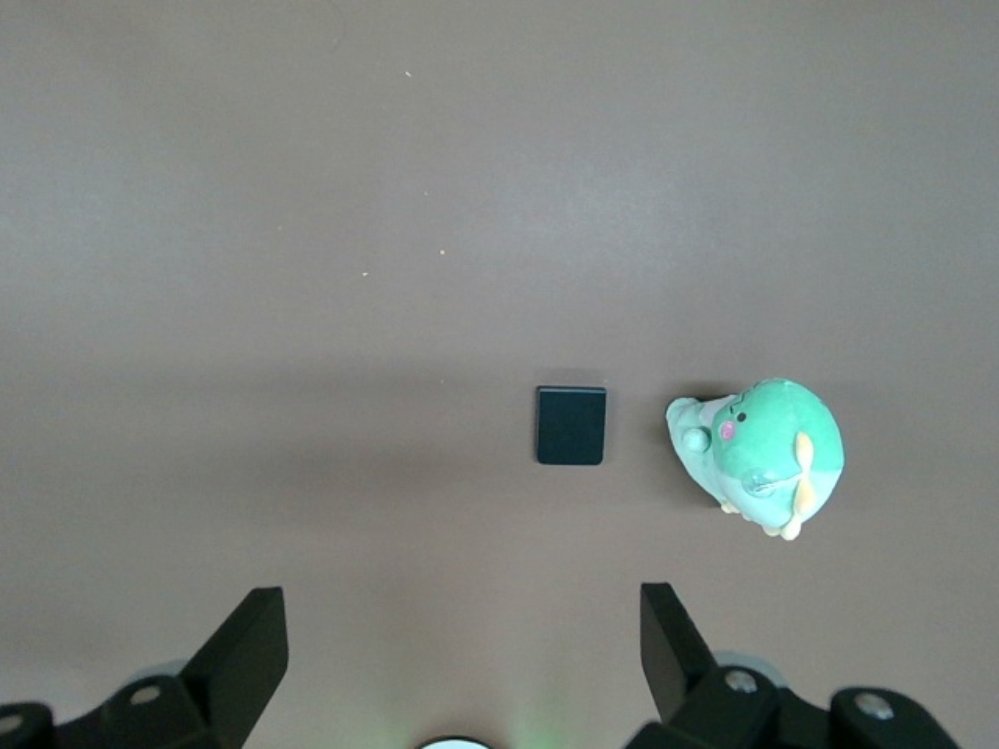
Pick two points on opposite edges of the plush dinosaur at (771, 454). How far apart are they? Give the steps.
Physical size ~ 13.3 cm
Edges: (714, 397), (823, 506)
Apparent size = sqrt((823 - 714)**2 + (506 - 397)**2) = 154 px
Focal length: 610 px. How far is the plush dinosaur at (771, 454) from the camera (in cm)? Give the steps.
Distance = focal length * physical size / apparent size = 610 * 13.3 / 154 = 52.7 cm
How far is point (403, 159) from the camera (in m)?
0.607
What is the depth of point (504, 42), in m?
0.589
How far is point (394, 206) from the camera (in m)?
0.615
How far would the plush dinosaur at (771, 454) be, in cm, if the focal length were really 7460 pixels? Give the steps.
Distance = focal length * physical size / apparent size = 7460 * 13.3 / 154 = 644.3 cm
